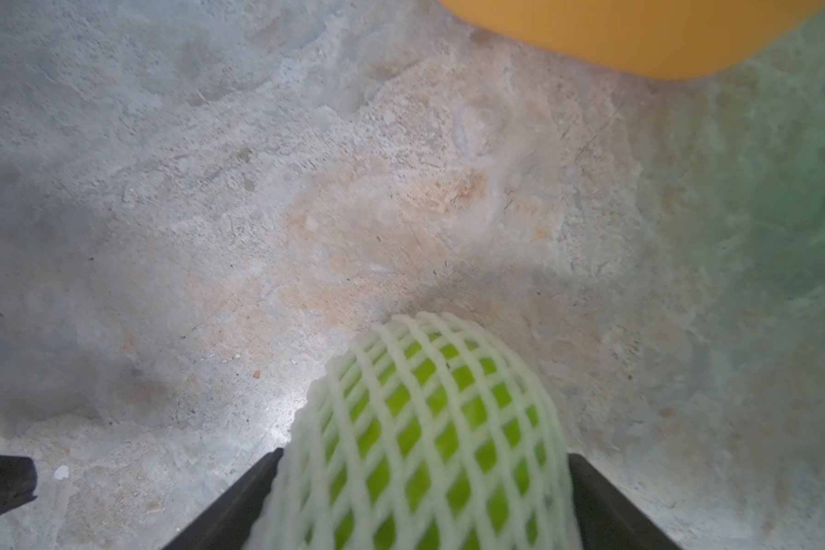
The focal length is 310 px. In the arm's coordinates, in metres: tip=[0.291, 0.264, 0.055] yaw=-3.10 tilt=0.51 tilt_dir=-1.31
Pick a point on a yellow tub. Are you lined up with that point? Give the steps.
Yellow tub: pixel (650, 37)
Where the gripper would land: (434, 416)
Error right in the image: about 0.070 m
Error up in the image: about 0.125 m
Image right, in the arm's axes = (cos(yaw), sin(yaw)) = (cos(-3.10), sin(-3.10)) = (-0.999, -0.042)
Image up, in the arm's axes = (-sin(yaw), cos(yaw)) = (0.042, -0.999)
Move = error right * image right + error up * image up = 0.070 * (-0.999, -0.042) + 0.125 * (0.042, -0.999) = (-0.065, -0.128) m
Goal = tip + move = (0.291, 0.264) + (-0.065, -0.128) = (0.226, 0.136) m
Length of the move = sqrt((-0.065)^2 + (-0.128)^2) = 0.144 m
Lined up (within 0.02 m)? 0.144 >= 0.02, so no
